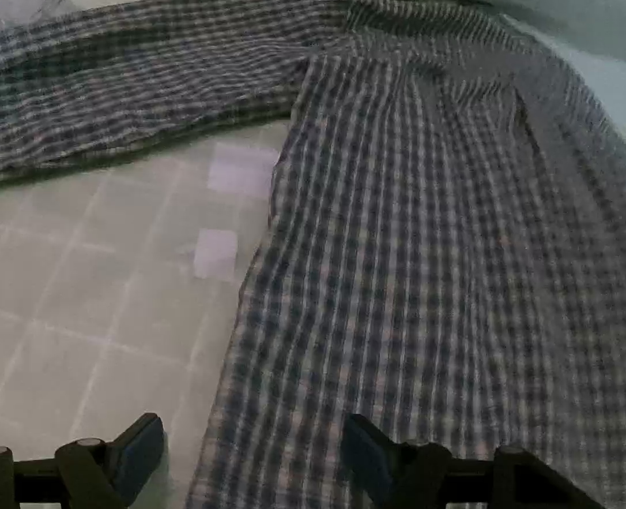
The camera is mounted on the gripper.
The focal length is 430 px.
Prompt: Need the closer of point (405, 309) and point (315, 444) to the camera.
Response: point (315, 444)

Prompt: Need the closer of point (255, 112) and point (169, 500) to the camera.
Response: point (169, 500)

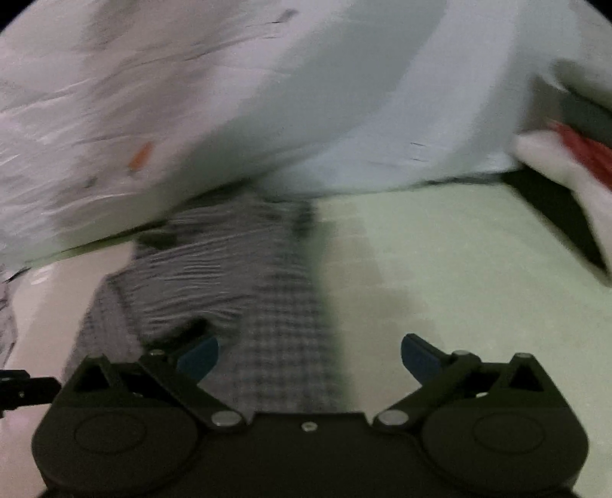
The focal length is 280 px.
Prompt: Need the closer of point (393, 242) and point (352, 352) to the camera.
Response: point (352, 352)

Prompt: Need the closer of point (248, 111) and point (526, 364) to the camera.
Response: point (526, 364)

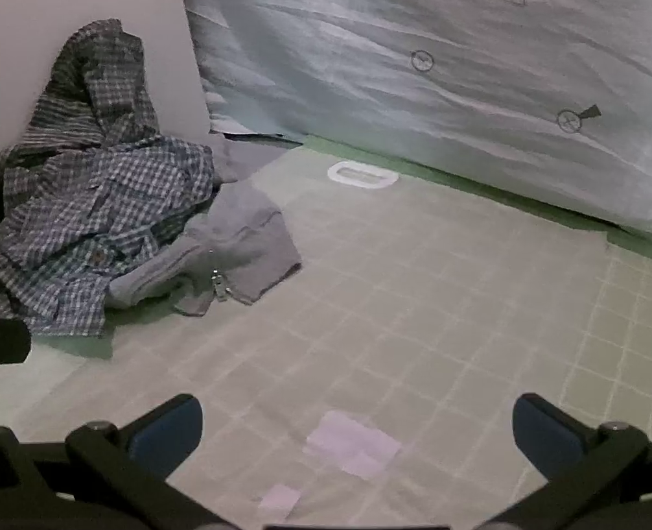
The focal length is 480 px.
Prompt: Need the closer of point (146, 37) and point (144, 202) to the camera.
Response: point (144, 202)

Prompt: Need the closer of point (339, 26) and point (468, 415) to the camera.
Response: point (468, 415)

